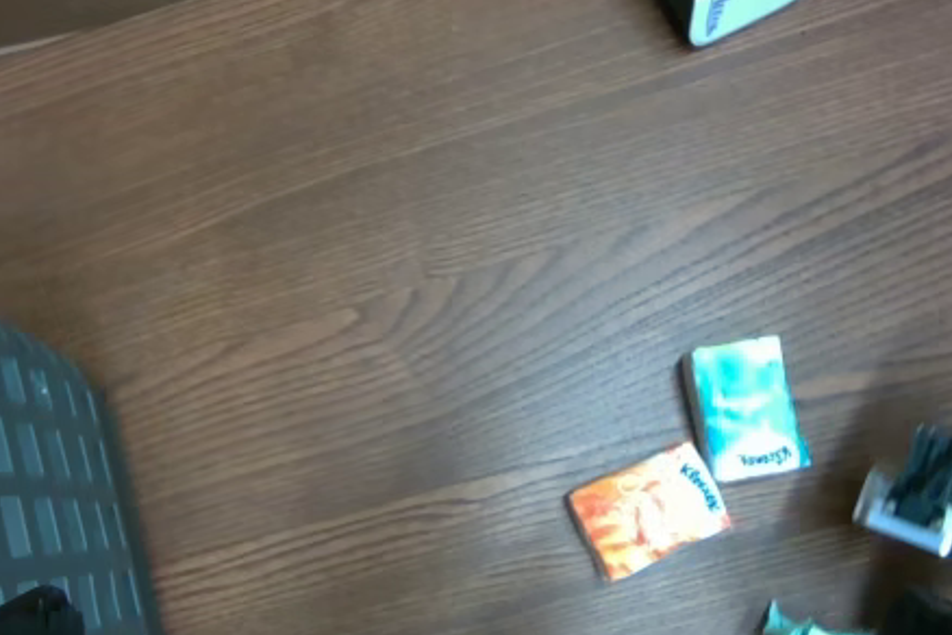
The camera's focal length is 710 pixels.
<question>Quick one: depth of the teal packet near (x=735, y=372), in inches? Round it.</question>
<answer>approx. 15 inches</answer>
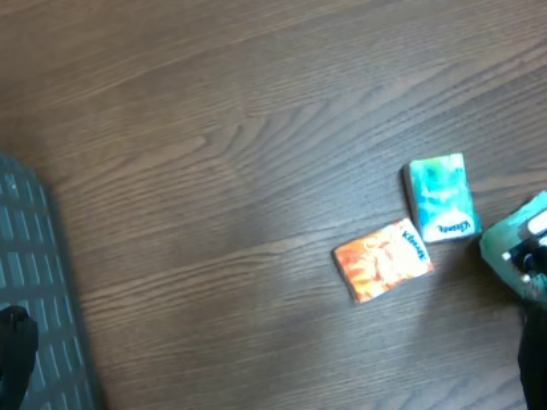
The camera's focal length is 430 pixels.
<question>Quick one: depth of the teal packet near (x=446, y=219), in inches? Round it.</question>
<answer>approx. 15 inches</answer>
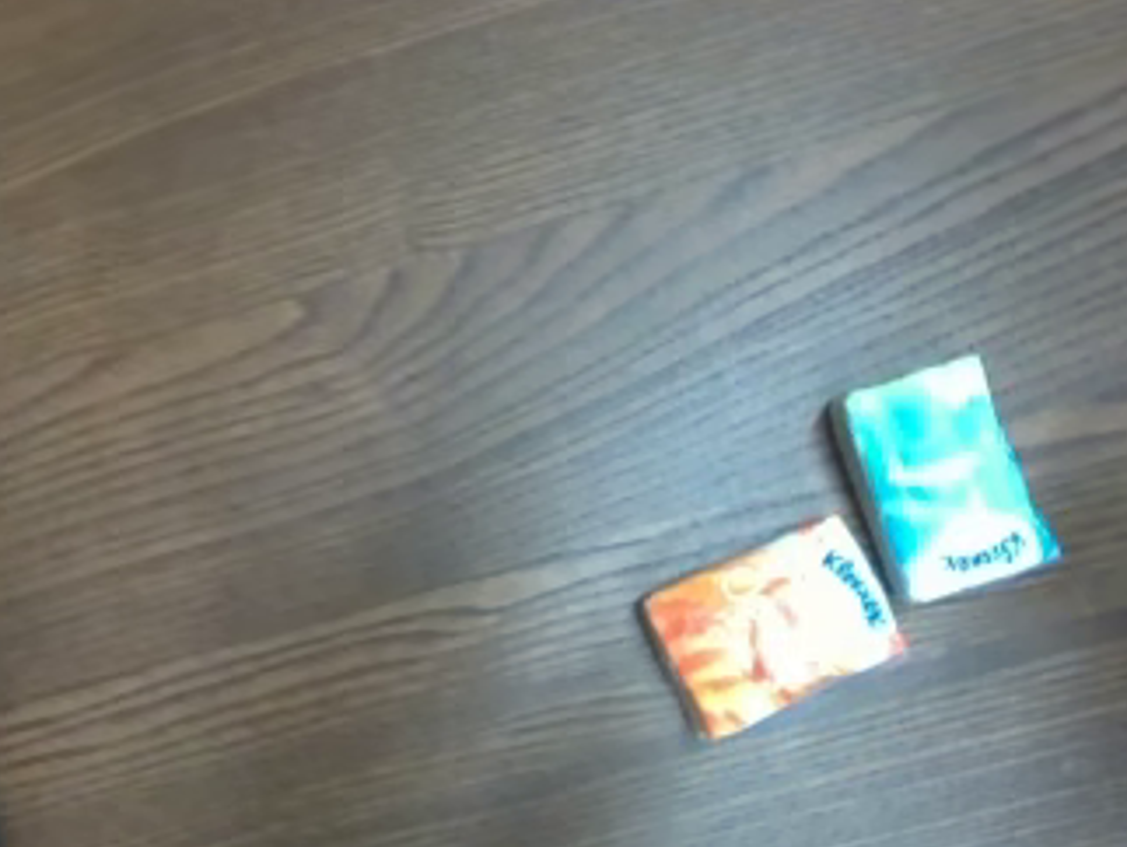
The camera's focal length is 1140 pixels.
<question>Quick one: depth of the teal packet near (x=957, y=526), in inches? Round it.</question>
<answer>approx. 15 inches</answer>
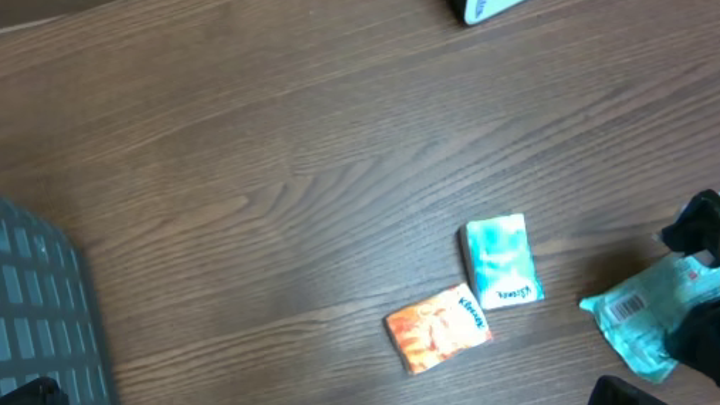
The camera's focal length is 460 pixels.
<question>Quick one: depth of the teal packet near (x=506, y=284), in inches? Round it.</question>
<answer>approx. 15 inches</answer>
